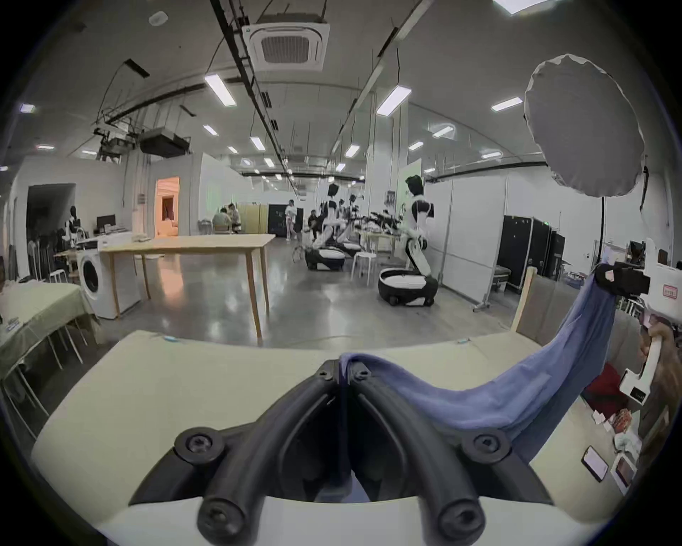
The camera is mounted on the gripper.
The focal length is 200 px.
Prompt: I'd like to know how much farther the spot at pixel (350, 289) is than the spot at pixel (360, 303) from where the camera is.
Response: 0.42 metres

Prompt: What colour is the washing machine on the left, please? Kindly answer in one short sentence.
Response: The washing machine is white.

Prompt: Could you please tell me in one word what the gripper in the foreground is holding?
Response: Cloth

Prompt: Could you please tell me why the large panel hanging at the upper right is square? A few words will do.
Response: It's actually round, not square.

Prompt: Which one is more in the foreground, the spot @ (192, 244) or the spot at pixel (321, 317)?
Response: The spot @ (192, 244)

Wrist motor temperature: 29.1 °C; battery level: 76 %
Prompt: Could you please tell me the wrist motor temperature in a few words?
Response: It is 29.1 °C.

